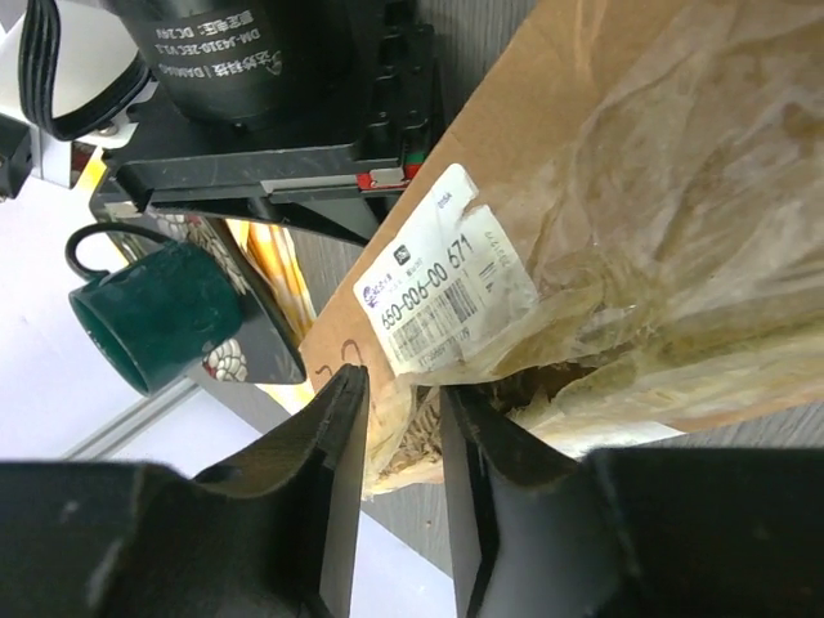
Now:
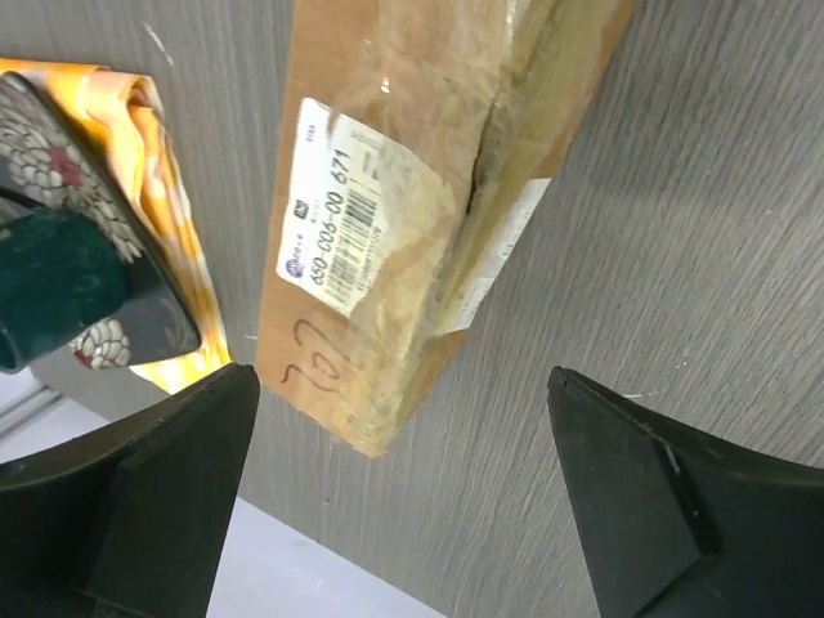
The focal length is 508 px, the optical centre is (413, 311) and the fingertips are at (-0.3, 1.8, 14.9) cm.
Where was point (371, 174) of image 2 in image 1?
[486, 283]
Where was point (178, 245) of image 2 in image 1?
[284, 283]
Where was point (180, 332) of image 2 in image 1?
[288, 363]
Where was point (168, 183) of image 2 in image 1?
[272, 228]
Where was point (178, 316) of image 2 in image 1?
[284, 348]
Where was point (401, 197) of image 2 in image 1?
[503, 327]
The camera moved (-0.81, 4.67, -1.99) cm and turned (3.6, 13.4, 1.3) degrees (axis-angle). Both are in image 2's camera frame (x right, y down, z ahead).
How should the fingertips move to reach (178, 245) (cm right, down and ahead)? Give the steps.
In image 1: (284, 283)
Lens distortion: small
Without the rotation = (284, 283) rotated by (-3.6, -13.4, -1.3) degrees = (147, 319)
Shift in y = 319 - 245 = 74 px
Pixels from centre = 319 - 311 = 8 px
Depth = (focal length * move down - pixels from centre * move ahead) / shift = (508 * 4.67 - 8 * (-1.99)) / 74 = (2372.36 - (-15.92)) / 74 = 2388.28 / 74 = 32.3 cm
Right of the camera ≈ -15.1 cm
Down from the camera ≈ -4.3 cm
Offset = (right, down, depth) - fingertips = (-15.1, -4.3, 32.3) - (-0.3, 1.8, 14.9) = (-14.8, -6.1, 17.4) cm
Between the fingers? no
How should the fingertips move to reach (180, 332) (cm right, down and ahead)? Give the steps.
In image 1: (288, 363)
Lens distortion: small
Without the rotation = (288, 363) rotated by (-3.6, -13.4, -1.3) degrees = (152, 407)
Shift in y = 407 - 332 = 75 px
Pixels from centre = 407 - 311 = 96 px
Depth = (focal length * move down - pixels from centre * move ahead) / shift = (508 * 4.67 - 96 * (-1.99)) / 75 = (2372.36 - (-191.04)) / 75 = 2563.4 / 75 = 34.2 cm
Right of the camera = (x - centre x) * depth / focal length = (180 - 413) * 34.2 / 508 = -15.7 cm
Down from the camera = (y - centre y) * depth / focal length = (332 - 311) * 34.2 / 508 = 1.4 cm
Offset = (right, down, depth) - fingertips = (-15.7, 1.4, 34.2) - (-0.3, 1.8, 14.9) = (-15.4, -0.4, 19.3) cm
Between the fingers? no
